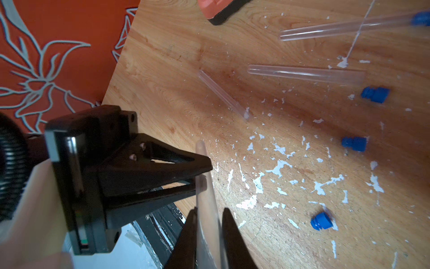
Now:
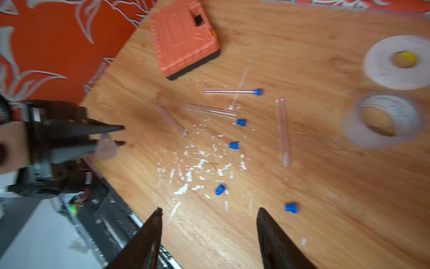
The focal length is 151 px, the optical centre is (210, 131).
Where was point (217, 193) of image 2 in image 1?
[316, 224]
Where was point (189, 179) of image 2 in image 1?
[258, 190]
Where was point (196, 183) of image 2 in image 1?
[271, 197]
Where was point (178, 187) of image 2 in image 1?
[241, 197]
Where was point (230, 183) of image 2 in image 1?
[343, 211]
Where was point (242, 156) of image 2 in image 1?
[373, 165]
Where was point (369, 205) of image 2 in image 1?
out of view
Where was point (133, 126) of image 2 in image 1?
[170, 103]
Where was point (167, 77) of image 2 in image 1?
[211, 20]
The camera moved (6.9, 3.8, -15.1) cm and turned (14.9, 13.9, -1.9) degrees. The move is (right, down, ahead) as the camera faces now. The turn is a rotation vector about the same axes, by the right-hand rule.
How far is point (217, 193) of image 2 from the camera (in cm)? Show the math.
Same point in image 1: (316, 224)
Lens distortion: small, but non-square pixels can throw off triangulation
Depth ≈ 33.3 cm
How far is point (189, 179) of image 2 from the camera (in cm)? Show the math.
Same point in image 1: (258, 190)
Lens distortion: small
Corrected for the turn = (258, 190) rotated by (-14.9, -13.9, 1.9) degrees = (221, 239)
Parallax in y = 239 − 179 = 60 px
Pixels from centre = 239 − 131 = 108 px
Depth = (focal length × move down − pixels from centre × move ahead) / parallax = (151 × 3.8 − 108 × (-15.1)) / 60 = (573.8 − (-1630.8)) / 60 = 2204.6 / 60 = 36.7 cm
